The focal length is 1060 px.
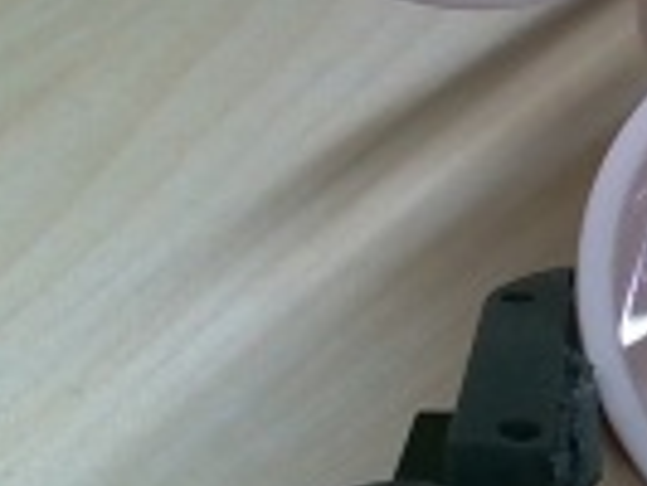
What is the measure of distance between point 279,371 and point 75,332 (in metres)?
0.041

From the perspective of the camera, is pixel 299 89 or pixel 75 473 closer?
pixel 75 473

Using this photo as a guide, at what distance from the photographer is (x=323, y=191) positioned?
228mm

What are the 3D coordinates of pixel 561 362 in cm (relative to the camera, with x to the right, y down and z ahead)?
(2.0, 1.0, 8.6)

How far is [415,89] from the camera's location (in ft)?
0.765

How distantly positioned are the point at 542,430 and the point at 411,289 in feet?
0.464

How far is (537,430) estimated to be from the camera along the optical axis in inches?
3.04

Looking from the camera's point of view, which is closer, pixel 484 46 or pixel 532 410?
pixel 532 410

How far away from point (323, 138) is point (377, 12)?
32 mm

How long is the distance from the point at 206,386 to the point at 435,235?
0.177 ft

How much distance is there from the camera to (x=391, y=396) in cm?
21.1

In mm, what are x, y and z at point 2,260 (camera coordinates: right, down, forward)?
(-61, 4, 234)

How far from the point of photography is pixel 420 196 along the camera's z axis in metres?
0.224

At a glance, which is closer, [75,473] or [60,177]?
[75,473]

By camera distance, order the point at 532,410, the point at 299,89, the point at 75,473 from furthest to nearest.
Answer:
the point at 299,89 → the point at 75,473 → the point at 532,410

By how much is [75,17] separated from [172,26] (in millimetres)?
21

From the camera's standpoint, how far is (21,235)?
235 mm

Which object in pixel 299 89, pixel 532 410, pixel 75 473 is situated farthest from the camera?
pixel 299 89

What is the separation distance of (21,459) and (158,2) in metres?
0.101

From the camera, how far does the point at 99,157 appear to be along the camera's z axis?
9.38 inches

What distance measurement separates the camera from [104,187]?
23.6 centimetres

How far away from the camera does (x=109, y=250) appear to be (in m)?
0.231

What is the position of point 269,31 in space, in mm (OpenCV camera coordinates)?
(-10, -46, 243)
